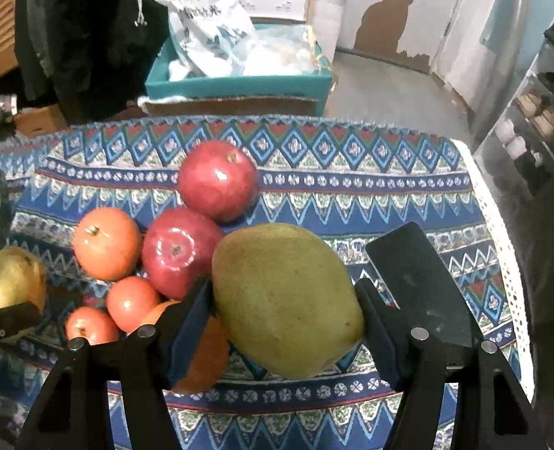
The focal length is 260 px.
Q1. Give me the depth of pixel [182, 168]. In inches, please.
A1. 8.0 in.

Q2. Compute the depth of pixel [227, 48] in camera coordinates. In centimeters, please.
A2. 40.9 cm.

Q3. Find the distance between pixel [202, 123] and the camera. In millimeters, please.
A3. 274 mm.

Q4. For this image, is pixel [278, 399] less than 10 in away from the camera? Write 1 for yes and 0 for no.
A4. 1

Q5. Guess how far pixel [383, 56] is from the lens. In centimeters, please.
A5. 127.0 cm.

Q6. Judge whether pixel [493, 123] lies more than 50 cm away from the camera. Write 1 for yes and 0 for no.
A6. 1

